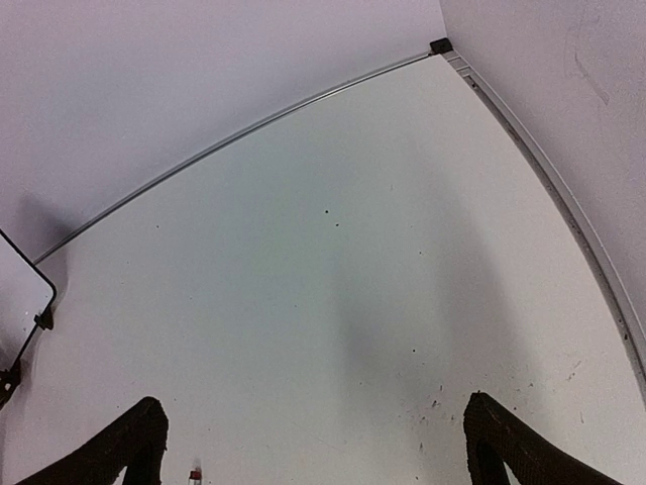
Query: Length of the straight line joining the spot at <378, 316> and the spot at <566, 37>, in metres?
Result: About 0.271 metres, straight-line.
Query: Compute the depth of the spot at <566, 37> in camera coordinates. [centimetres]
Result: It's about 17.7 centimetres away.
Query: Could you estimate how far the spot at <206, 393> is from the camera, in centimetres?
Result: The camera is 31.3 centimetres from the spot at <206, 393>.
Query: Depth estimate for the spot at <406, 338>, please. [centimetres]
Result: The depth is 26.4 centimetres.
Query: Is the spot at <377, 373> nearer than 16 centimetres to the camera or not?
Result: Nope
